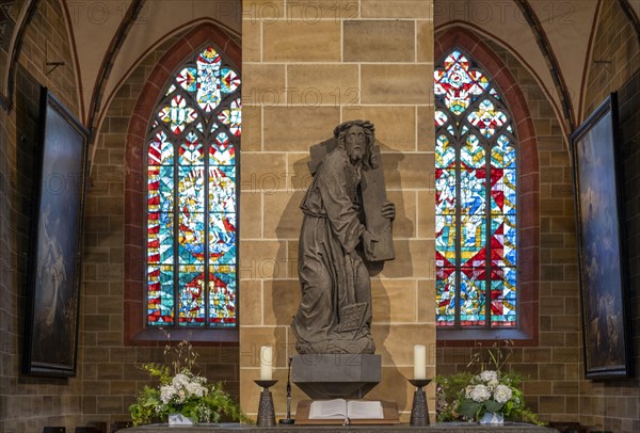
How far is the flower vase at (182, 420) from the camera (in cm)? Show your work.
Endpoints: (168, 422), (194, 423)
Physical size ≈ 16.7 cm
Apparent size = sqrt((194 - 168)^2 + (423 - 422)^2) = 26 px
Focal length ≈ 1310 px
Depth = focal length * physical size / apparent size = 1310 * 16.7 / 26 = 841.4 cm
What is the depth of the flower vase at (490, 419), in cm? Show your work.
Endpoints: (479, 420), (504, 420)
Physical size ≈ 15.9 cm
Apparent size = 504 - 479 = 25 px
Depth = focal length * physical size / apparent size = 1310 * 15.9 / 25 = 833.2 cm
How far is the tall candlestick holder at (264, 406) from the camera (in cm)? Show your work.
Endpoints: (265, 379), (265, 427)
Physical size ≈ 29.9 cm
Apparent size = 427 - 379 = 48 px
Depth = focal length * physical size / apparent size = 1310 * 29.9 / 48 = 816.0 cm
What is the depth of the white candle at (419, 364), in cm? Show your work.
Endpoints: (419, 344), (419, 379)
Physical size ≈ 22.4 cm
Apparent size = 379 - 344 = 35 px
Depth = focal length * physical size / apparent size = 1310 * 22.4 / 35 = 838.4 cm
